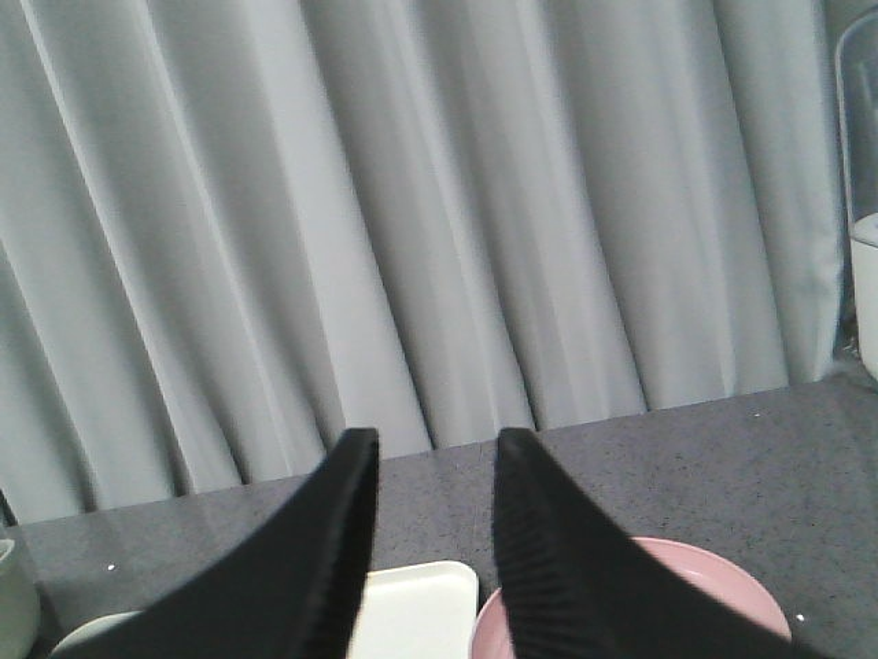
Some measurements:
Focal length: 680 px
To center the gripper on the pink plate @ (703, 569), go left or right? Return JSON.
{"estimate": "right"}

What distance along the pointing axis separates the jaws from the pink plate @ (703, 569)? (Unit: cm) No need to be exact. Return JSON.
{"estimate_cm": 28}

